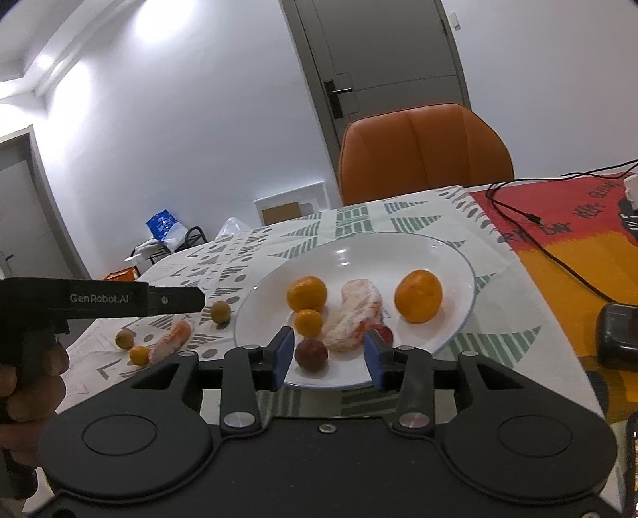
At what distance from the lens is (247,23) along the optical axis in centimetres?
130.2

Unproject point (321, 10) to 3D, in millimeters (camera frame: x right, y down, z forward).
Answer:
(-33, -1449, 1246)

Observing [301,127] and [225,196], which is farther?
[225,196]

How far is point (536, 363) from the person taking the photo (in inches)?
6.34

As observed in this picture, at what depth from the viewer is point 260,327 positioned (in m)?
0.260

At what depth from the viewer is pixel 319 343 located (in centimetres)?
22.1

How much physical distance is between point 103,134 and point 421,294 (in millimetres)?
2542

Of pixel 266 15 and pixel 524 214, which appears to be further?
pixel 266 15

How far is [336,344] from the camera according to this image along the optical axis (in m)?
0.228

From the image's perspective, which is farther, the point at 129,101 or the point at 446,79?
the point at 129,101

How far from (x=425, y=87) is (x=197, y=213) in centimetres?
169.3

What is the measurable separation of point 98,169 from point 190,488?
8.825 ft

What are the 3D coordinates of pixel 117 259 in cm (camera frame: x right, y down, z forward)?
(-190.5, -3.3, 220.4)

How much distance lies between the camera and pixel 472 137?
2.258 ft

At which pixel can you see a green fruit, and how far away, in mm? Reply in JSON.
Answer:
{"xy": [221, 312], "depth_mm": 323}

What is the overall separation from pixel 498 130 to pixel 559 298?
4.478ft

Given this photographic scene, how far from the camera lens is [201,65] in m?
1.441

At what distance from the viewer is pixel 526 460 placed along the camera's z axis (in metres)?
0.037
